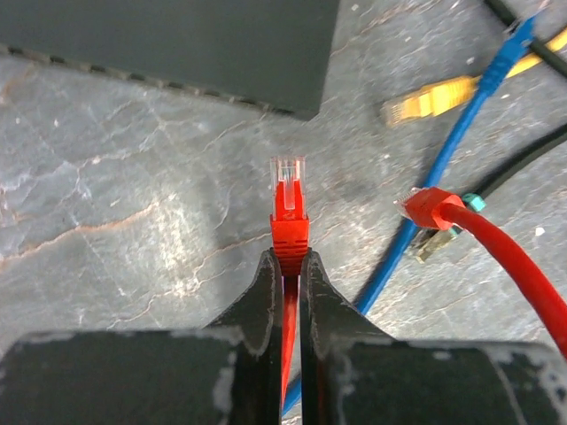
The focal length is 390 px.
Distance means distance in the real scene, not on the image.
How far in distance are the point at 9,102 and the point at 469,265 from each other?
0.740ft

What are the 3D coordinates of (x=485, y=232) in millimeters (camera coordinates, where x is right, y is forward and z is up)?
(55, 103, -5)

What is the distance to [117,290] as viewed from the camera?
0.175 metres

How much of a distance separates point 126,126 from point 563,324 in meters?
0.168

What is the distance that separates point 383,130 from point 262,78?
66mm

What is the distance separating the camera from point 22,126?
165mm

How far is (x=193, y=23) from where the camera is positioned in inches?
5.74

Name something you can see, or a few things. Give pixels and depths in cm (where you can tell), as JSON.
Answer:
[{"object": "red plug", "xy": [290, 212], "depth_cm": 13.2}, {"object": "switch ports", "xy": [182, 82], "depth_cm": 14.8}, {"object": "yellow plug", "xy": [431, 97], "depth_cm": 17.3}, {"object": "flat black box", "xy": [130, 35], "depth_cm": 14.4}, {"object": "blue cable", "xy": [448, 150]}]

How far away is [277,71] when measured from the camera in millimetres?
151

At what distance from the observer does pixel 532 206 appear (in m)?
0.196

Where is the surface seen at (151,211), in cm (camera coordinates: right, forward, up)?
(-5.9, 17.4, 0.1)

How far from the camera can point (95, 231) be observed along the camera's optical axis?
0.172 m

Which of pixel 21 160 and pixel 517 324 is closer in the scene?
pixel 21 160

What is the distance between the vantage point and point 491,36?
18.6 centimetres

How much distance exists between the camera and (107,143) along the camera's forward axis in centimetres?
17.0

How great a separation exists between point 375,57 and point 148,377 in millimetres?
180

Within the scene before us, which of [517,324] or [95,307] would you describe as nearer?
[95,307]
